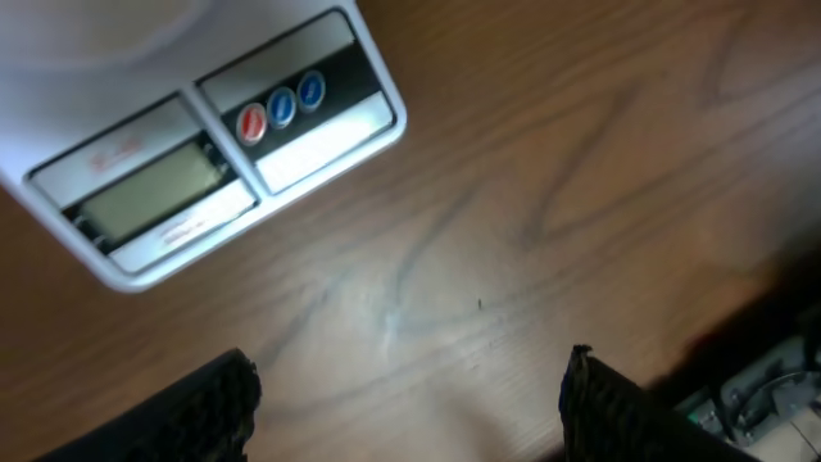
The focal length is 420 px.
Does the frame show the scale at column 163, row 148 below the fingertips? no
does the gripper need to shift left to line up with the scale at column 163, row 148 yes
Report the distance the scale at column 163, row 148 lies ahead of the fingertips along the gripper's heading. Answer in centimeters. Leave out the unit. 9.5
